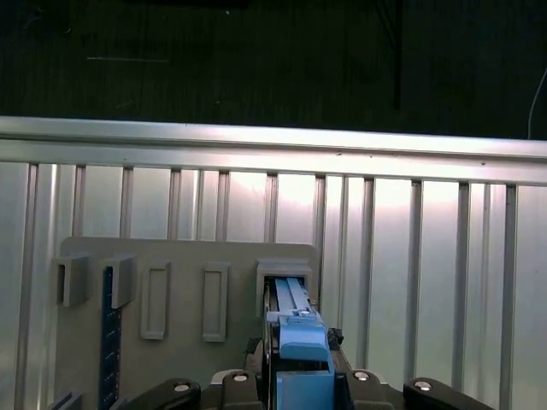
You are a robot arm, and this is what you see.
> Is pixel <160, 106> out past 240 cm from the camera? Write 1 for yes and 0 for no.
0
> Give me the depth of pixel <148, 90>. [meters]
Depth: 1.063 m.
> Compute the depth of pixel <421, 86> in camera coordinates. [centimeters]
Close to 107.7 cm.
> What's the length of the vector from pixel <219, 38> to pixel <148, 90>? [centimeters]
Best guess: 27.9 cm.
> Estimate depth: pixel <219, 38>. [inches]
I'd estimate 42.1 in.
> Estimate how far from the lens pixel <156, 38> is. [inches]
Somewhere near 42.0 in.
